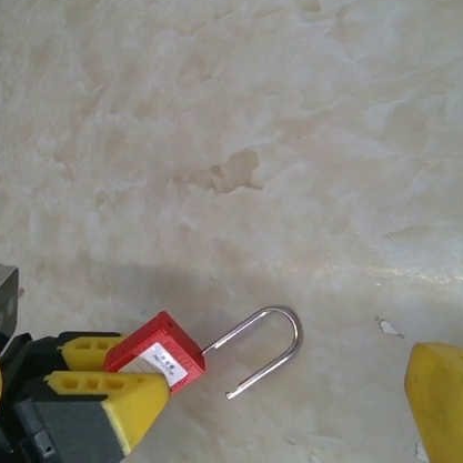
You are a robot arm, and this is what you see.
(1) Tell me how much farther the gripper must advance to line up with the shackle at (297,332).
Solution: 0.115 meters
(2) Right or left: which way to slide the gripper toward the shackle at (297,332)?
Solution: right
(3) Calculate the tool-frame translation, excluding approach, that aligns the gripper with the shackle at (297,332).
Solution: right 0.053 meters / down 0.097 meters
